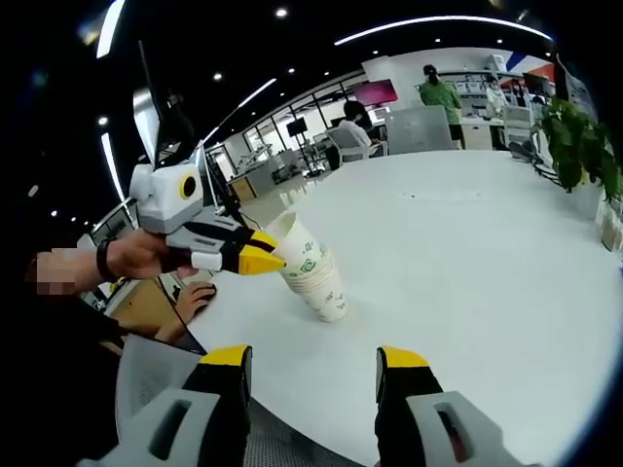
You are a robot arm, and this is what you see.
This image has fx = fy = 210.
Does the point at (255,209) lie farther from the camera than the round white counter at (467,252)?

Yes.

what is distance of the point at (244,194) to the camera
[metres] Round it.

4.99 metres.

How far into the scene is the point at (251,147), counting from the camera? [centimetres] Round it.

571 centimetres.

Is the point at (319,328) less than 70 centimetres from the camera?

Yes.

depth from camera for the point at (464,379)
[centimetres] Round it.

14 centimetres.

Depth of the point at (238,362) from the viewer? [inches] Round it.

3 inches.

